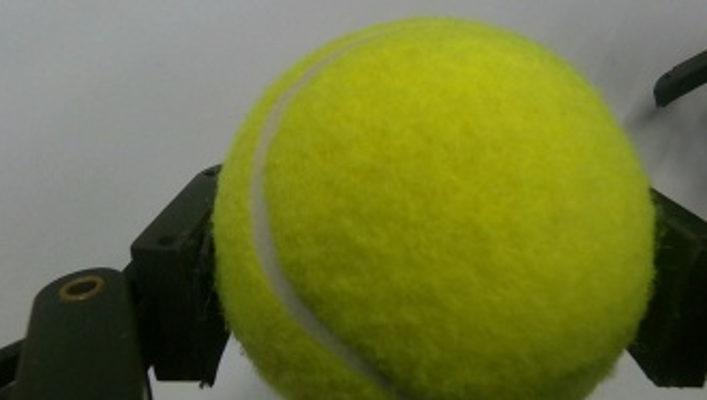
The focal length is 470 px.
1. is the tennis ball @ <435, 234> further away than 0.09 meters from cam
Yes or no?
no
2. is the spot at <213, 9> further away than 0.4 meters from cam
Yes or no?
no
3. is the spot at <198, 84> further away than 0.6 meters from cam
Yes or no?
no
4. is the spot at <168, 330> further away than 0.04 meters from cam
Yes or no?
yes
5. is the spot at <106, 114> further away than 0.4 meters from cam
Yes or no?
no
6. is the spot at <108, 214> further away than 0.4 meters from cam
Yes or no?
no
